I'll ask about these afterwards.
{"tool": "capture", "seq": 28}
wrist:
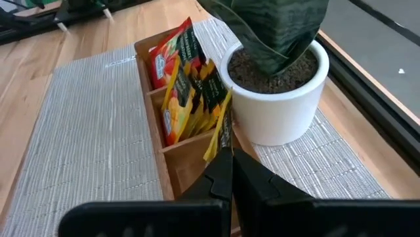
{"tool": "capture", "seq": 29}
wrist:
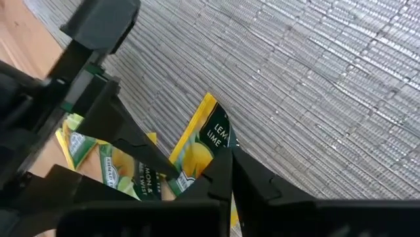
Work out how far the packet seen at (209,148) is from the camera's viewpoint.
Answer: I'd say 13.9 centimeters.
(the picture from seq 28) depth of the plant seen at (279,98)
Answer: That's 16.1 centimeters.
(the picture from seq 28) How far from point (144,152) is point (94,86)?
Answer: It's about 16.7 centimeters.
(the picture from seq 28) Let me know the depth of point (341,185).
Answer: About 18.5 centimeters from the camera.
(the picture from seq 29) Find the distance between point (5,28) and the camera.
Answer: Point (5,28) sits about 30.7 centimeters away.
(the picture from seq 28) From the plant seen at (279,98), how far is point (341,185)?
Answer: Best guess: 10.0 centimeters.
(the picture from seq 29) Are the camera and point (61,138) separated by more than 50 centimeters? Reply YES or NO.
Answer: NO
